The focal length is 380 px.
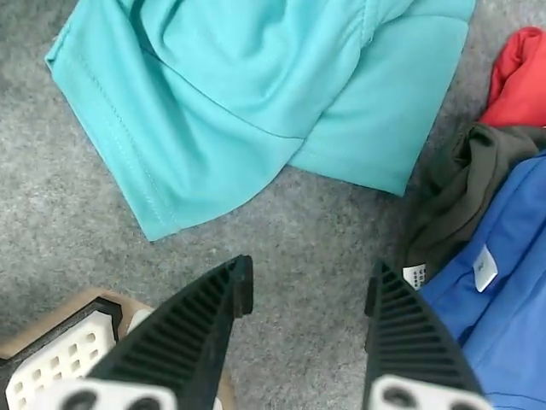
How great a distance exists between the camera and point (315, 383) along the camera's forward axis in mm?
244

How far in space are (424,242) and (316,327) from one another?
0.09m

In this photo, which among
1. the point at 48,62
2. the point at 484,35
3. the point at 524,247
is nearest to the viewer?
the point at 524,247

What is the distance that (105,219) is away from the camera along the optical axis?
20.3 cm

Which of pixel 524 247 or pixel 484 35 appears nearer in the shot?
pixel 524 247

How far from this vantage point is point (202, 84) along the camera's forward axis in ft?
0.66

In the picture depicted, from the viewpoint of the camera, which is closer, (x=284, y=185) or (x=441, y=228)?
(x=441, y=228)

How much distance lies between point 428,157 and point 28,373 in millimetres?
248

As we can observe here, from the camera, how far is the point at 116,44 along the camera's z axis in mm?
191

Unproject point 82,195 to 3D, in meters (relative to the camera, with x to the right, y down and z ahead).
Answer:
(-0.103, -0.005, 0.199)

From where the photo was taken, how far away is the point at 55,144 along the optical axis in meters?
0.19

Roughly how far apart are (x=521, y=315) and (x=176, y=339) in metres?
0.15

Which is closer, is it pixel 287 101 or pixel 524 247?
pixel 524 247

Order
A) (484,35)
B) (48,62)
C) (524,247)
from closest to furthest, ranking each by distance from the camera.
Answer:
(524,247) → (48,62) → (484,35)

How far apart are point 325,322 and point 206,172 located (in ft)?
0.39

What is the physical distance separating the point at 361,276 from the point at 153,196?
132 mm

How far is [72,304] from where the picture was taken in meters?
0.21

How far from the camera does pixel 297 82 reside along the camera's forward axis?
0.649 feet

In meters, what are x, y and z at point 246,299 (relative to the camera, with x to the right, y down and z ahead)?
(-0.011, 0.031, 0.125)

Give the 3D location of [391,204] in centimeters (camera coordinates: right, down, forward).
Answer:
(6.7, -0.1, 23.4)

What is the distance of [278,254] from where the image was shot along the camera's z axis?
0.23 m

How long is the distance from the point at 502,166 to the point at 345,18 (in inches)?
4.00

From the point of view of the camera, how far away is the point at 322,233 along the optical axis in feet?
0.75
